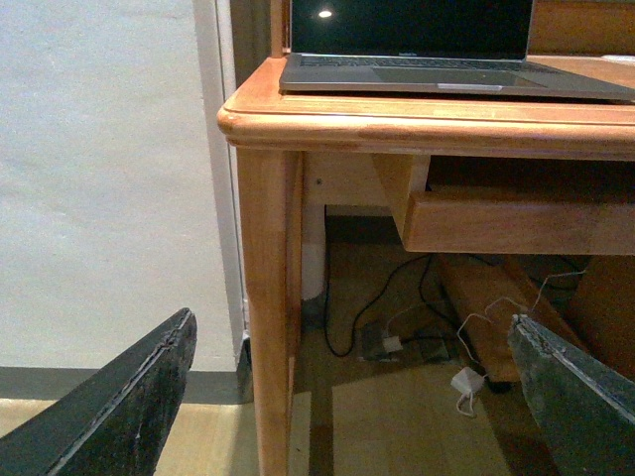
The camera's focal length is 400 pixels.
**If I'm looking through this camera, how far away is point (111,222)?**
Approx. 26.1in.

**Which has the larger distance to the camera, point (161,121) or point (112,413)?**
Point (161,121).

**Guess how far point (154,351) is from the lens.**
Approx. 3.2in.

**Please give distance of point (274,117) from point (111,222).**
Approx. 19.9in.

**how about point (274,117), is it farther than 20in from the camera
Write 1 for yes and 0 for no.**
0

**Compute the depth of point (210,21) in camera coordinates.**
Approx. 22.4in.

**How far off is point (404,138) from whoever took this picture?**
Approx. 10.7in.

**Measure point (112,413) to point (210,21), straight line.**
Approx. 24.6in.

